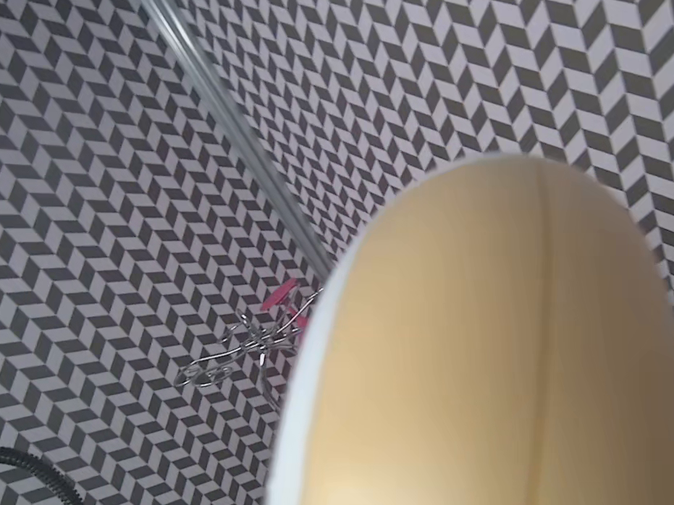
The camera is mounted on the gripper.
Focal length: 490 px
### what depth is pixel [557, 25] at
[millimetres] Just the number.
423

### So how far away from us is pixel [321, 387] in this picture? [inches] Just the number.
3

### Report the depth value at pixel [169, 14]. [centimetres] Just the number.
80

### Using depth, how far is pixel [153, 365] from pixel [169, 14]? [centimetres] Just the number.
51

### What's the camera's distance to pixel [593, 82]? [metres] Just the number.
0.43

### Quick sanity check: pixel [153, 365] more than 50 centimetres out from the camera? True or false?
True

